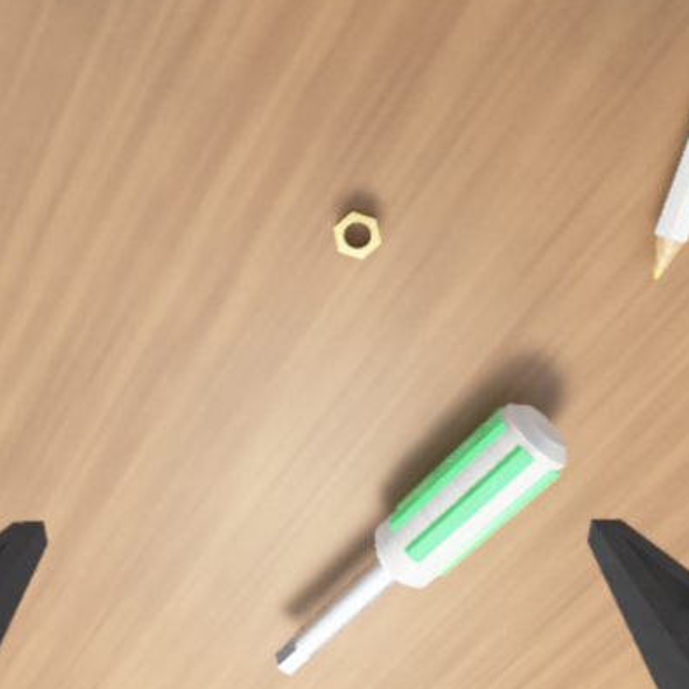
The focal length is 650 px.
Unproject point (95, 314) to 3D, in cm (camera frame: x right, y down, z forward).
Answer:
(-6.3, -0.8, 16.2)

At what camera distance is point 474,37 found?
0.132 meters

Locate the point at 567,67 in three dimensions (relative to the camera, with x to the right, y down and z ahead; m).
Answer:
(0.046, -0.058, 0.134)

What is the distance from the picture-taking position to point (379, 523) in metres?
0.189

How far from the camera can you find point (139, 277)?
15.8 cm

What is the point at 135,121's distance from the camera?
0.141 meters

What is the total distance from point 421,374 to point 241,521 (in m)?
0.070

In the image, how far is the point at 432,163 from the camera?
0.471 feet

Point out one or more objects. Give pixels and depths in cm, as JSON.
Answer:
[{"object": "screwdriver", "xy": [446, 518], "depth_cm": 16.3}, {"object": "nut", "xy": [353, 246], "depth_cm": 14.9}]

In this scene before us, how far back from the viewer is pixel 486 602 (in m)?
0.200

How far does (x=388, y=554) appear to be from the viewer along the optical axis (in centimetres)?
17.2

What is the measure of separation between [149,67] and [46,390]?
0.090m

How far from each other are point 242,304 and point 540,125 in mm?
80

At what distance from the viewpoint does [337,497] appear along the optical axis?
0.185 m
